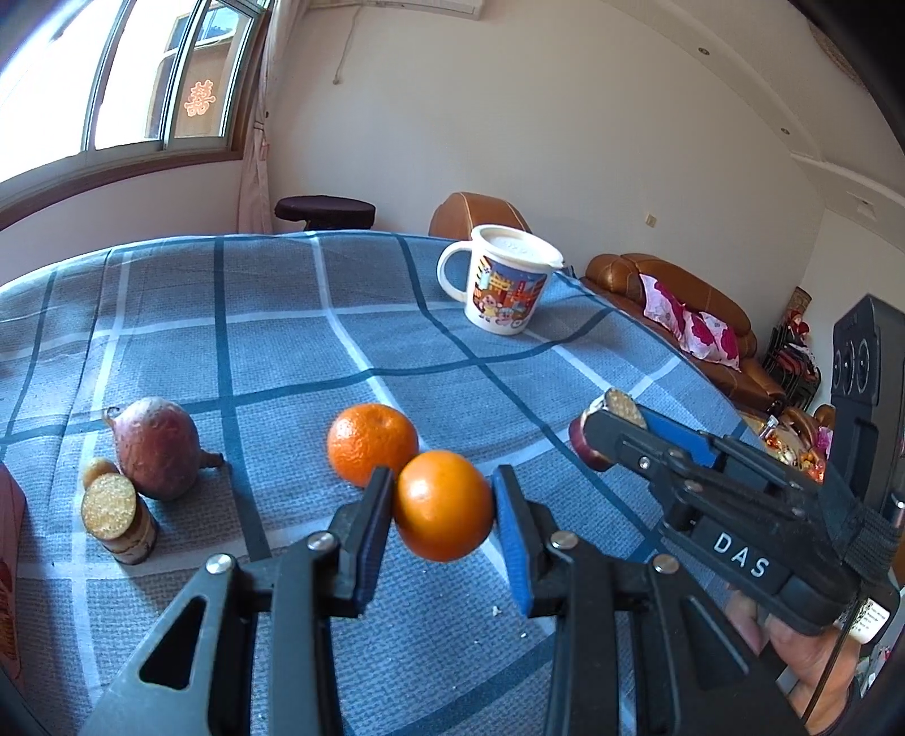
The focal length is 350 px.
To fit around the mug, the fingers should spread 4.3 in.
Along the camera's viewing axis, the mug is 12.1 in out.
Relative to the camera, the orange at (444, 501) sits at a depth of 4.0 in.
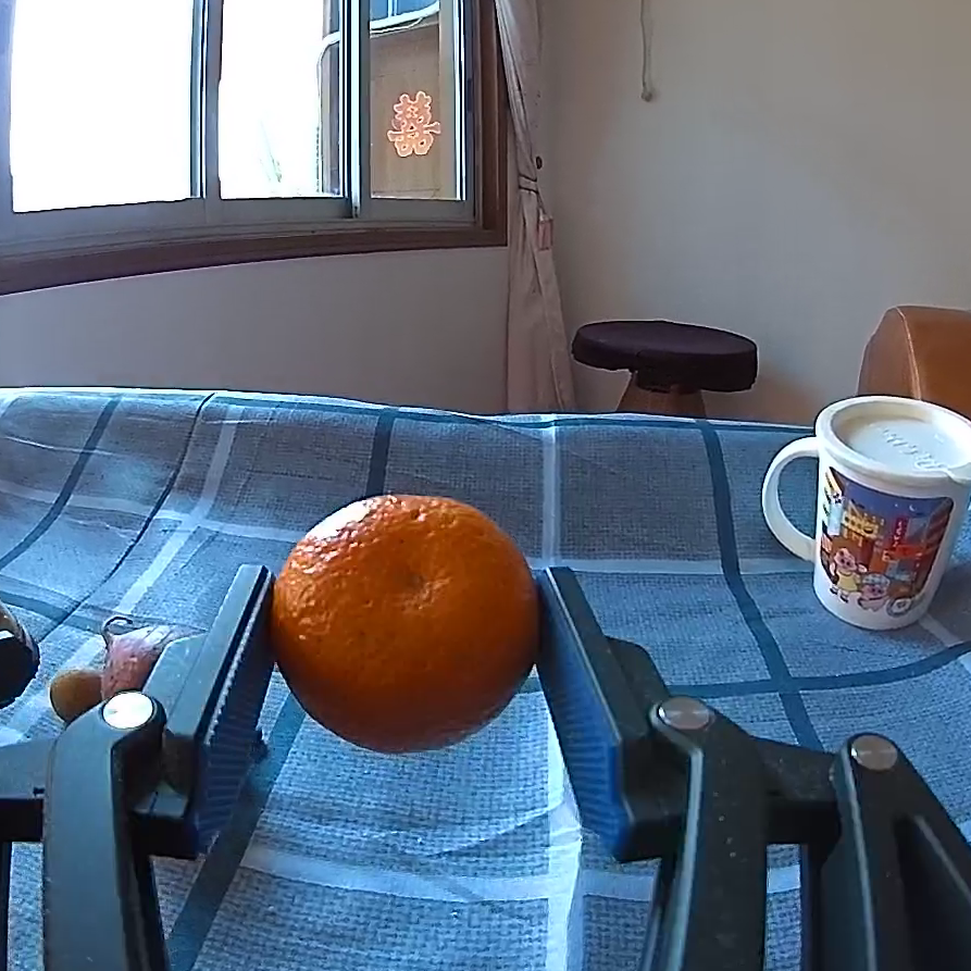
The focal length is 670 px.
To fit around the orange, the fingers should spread 1.7 in.
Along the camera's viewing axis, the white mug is 9.7 in out.
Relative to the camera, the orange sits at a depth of 3.9 in.
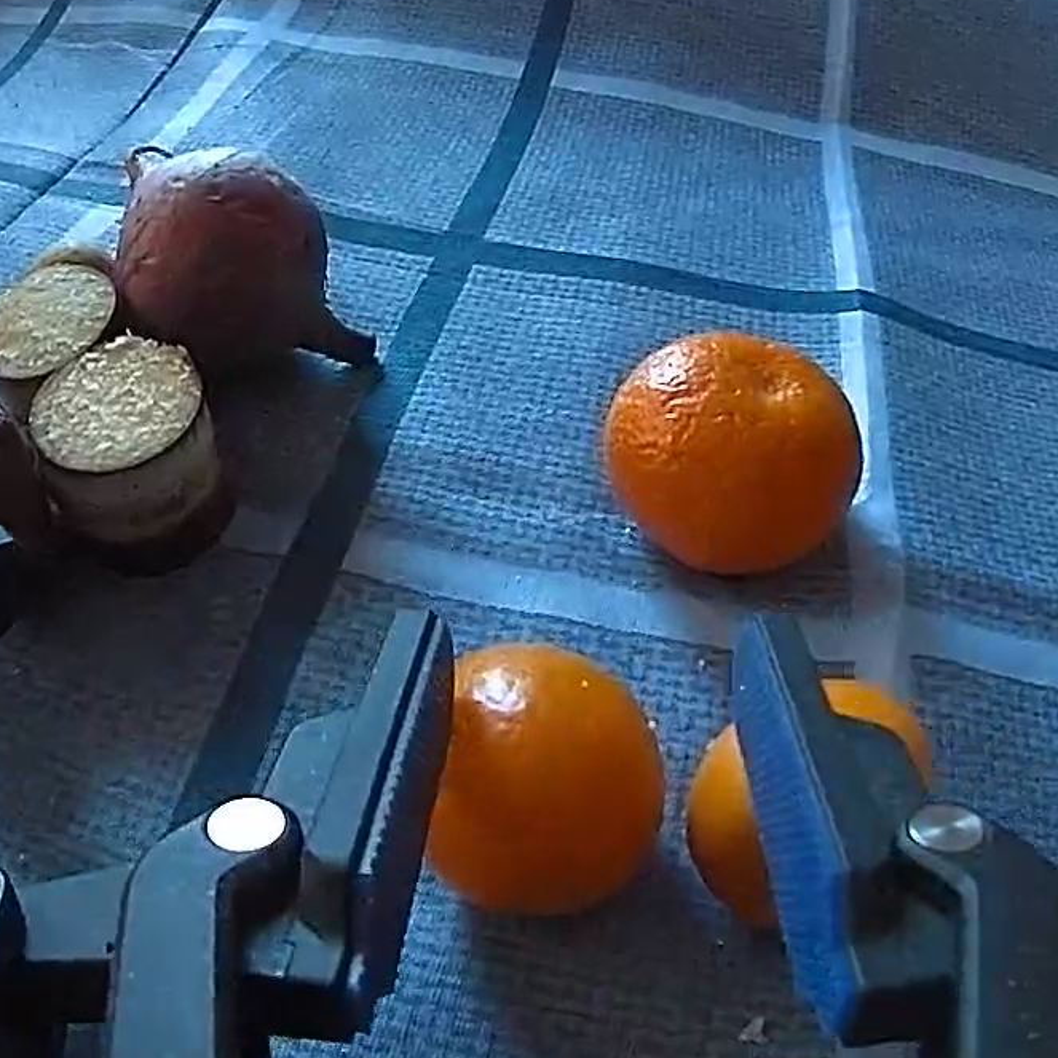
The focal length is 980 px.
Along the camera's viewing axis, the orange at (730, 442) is 6.5 in out.
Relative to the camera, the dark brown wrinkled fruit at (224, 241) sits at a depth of 7.0 in.
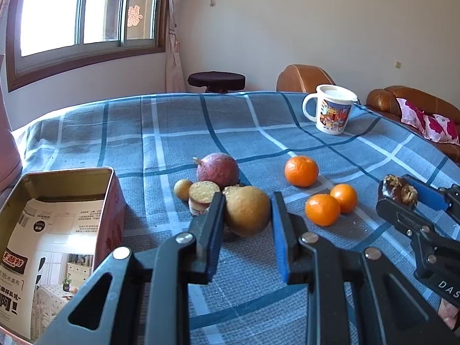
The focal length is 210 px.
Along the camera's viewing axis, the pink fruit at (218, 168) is 9.0 in out.
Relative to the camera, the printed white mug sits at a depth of 16.6 in.
